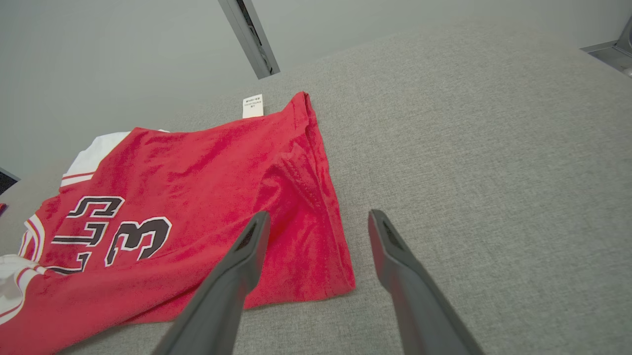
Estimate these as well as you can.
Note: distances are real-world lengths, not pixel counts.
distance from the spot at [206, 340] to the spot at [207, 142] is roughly twenty-five centimetres
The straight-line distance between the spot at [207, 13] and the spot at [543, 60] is sixty-three centimetres.
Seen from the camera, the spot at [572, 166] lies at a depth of sixteen centimetres.
